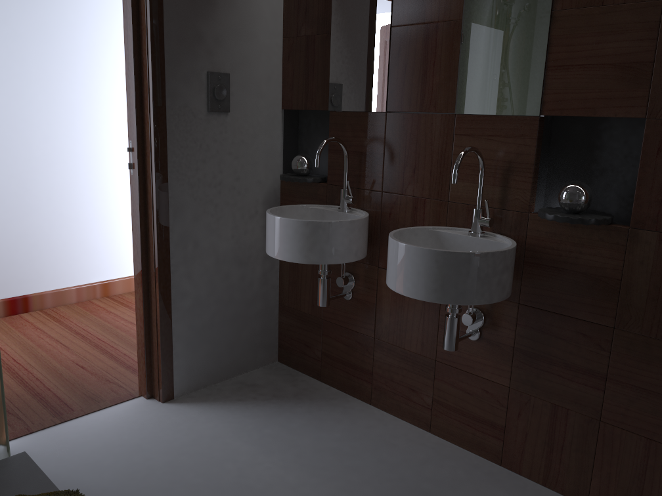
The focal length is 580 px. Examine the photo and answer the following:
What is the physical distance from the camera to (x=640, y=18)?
5.40 ft

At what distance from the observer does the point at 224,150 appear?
2542mm

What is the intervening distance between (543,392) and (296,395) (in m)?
1.12

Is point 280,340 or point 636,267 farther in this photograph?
point 280,340

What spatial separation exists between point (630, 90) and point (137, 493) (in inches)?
78.5

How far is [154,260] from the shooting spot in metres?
2.41

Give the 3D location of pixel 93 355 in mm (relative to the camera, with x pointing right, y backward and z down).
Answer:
(-1224, -3000, 553)

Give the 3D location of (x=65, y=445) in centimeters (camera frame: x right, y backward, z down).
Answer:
(-100, -220, 75)

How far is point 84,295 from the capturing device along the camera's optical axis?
3.82 meters

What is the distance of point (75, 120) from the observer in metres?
3.60

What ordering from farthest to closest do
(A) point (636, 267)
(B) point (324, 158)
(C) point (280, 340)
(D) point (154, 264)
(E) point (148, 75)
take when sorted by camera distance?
(C) point (280, 340) → (B) point (324, 158) → (D) point (154, 264) → (E) point (148, 75) → (A) point (636, 267)

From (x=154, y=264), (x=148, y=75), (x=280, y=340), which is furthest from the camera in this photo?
(x=280, y=340)

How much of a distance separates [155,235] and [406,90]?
116cm

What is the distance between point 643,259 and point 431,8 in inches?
44.3

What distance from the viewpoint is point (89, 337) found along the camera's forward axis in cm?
323

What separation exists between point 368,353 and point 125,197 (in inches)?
87.7

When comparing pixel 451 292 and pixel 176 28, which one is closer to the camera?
pixel 451 292

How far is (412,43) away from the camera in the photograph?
85.8 inches

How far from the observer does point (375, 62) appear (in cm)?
231

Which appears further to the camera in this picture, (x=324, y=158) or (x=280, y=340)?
(x=280, y=340)

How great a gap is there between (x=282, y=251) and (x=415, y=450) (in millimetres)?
925

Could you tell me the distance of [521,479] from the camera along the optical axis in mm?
2087

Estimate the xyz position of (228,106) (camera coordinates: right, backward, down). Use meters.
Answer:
(-0.44, -2.50, -0.61)
